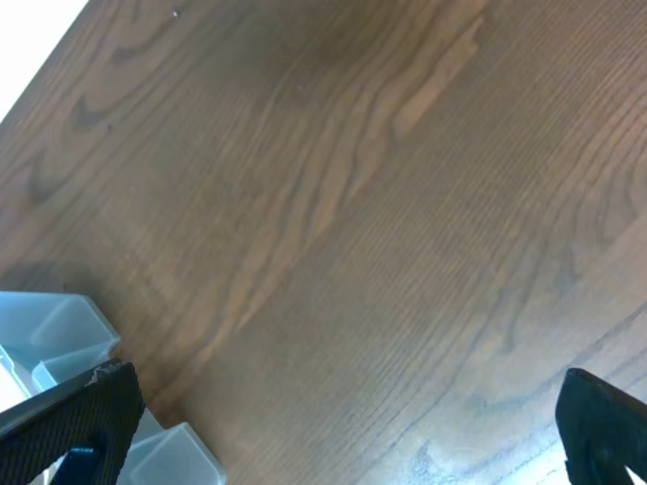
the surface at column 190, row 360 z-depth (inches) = 16.2
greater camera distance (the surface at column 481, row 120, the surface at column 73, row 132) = surface at column 73, row 132
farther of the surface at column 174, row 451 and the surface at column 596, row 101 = surface at column 174, row 451
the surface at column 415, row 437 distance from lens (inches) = 14.0
